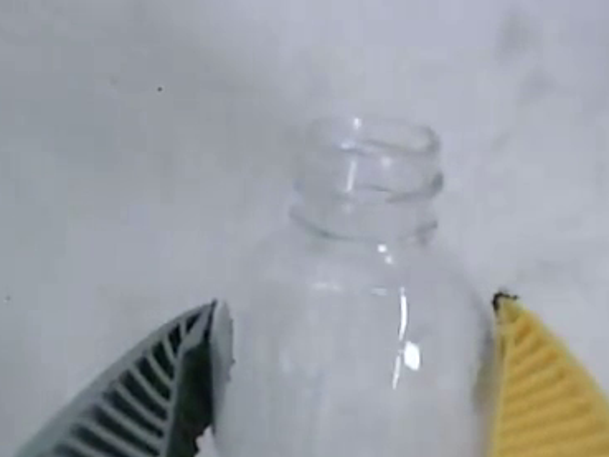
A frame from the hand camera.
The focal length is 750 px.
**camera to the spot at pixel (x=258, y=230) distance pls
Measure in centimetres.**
17.7cm

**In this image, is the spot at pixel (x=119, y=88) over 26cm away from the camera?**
no

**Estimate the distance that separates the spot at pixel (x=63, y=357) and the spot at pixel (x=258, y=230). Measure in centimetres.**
5.6cm

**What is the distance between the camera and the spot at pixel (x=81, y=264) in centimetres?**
17.7cm

